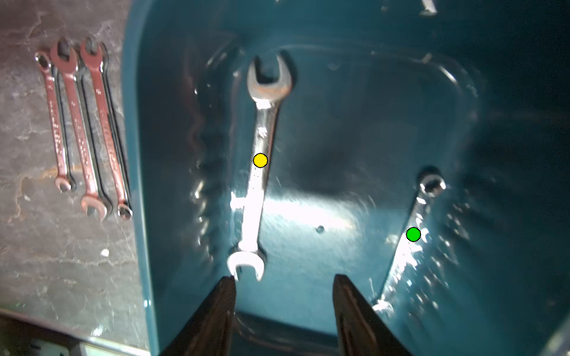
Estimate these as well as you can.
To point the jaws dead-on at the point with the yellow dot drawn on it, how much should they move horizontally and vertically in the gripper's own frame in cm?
left: 1.6 and up: 3.7

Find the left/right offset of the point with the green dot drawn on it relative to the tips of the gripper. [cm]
right: 8.7

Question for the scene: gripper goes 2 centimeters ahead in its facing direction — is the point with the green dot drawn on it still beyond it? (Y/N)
Y

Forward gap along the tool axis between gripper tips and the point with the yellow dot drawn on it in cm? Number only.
6.1

